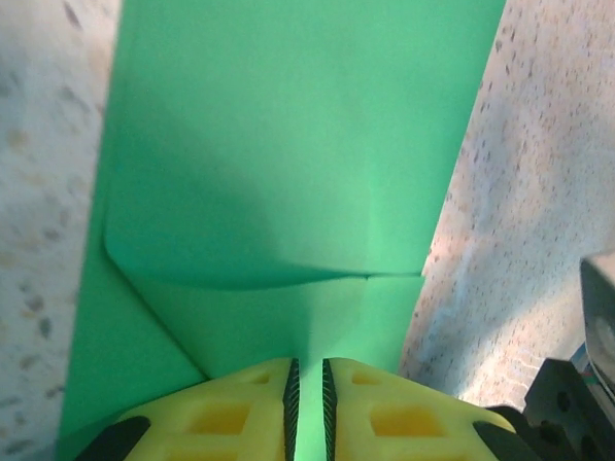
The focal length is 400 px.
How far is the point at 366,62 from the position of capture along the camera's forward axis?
85 millimetres

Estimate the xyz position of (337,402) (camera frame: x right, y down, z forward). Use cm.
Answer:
(0.5, 3.0, 6.9)

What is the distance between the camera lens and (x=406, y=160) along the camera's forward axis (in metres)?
0.105

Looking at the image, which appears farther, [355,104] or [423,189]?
[423,189]

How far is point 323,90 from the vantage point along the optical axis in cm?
7.9

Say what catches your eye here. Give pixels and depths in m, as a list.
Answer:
- paper (284, 168): 0.078 m

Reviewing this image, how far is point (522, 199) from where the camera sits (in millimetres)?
179

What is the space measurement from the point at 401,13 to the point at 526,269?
174 millimetres

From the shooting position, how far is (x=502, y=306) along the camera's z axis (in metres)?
0.202

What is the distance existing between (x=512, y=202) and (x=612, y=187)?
0.221 metres

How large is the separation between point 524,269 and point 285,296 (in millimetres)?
174

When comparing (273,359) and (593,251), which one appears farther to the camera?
(593,251)

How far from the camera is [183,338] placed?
0.072 meters

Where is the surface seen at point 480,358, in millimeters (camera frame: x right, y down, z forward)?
(87, 65, 202)

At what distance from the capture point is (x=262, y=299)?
0.083m

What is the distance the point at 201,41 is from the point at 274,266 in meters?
0.044

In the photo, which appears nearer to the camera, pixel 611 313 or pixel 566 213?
pixel 611 313

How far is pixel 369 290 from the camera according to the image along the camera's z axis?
0.109 metres
